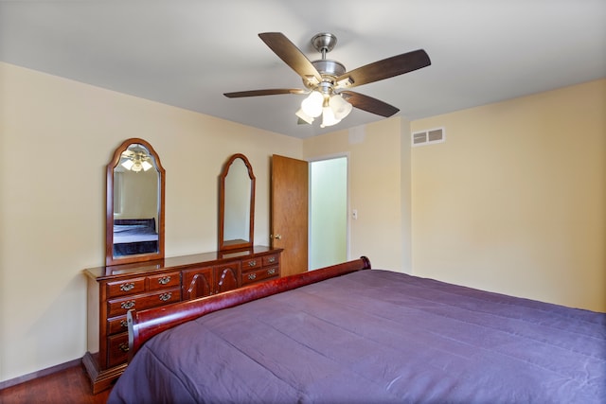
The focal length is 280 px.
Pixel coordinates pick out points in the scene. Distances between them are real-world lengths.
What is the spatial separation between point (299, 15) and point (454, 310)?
1815 millimetres

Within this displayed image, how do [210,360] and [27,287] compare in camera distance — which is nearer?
[210,360]

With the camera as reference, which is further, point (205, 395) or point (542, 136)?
point (542, 136)

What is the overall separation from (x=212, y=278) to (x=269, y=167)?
1.73m

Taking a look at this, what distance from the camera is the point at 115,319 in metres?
2.08

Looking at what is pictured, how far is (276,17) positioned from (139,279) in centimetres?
210

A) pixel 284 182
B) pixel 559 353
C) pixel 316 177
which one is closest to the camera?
pixel 559 353

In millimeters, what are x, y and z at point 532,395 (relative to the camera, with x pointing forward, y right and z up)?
(837, 690, -583)

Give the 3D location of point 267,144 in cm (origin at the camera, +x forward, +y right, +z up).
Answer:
(381, -49, 79)

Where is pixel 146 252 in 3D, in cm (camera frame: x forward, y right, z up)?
(263, -148, -47)

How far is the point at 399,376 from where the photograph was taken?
3.02 feet

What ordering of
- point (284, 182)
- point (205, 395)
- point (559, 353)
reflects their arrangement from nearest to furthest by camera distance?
point (205, 395)
point (559, 353)
point (284, 182)

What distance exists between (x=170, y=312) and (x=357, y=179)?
281 centimetres

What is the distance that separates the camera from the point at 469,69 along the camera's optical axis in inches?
83.4

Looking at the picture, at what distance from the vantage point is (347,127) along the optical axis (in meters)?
3.71

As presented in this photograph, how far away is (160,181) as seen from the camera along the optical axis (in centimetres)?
274

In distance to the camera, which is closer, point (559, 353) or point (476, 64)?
point (559, 353)

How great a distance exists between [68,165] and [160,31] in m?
1.43

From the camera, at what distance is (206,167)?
3.16m

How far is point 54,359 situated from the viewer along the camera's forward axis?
2203mm

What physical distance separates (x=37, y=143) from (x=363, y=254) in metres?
3.37

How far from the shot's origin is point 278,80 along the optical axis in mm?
2283

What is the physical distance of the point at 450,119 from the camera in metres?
3.10
